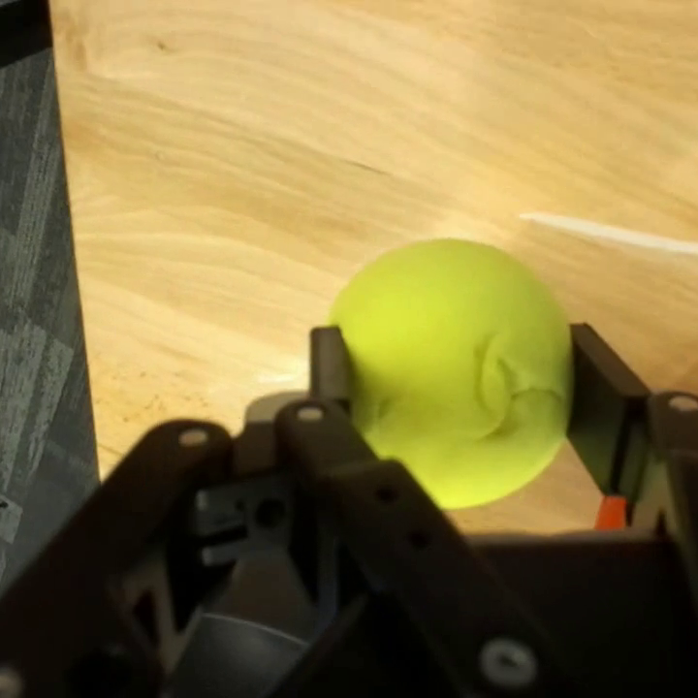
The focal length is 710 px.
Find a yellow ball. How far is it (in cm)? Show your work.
Position in the image: (446, 313)
Edges: (429, 241), (491, 500)
Size in pixels = √((491 - 429)² + (500 - 241)²) = 266 px
Real size ≈ 6.1 cm
Distance from the camera = focal length · real size / size in pixels = 710 · 6.1 / 266 = 16.3 cm
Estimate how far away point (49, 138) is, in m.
1.317
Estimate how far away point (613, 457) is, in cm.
13.8
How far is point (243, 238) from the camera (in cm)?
24.7
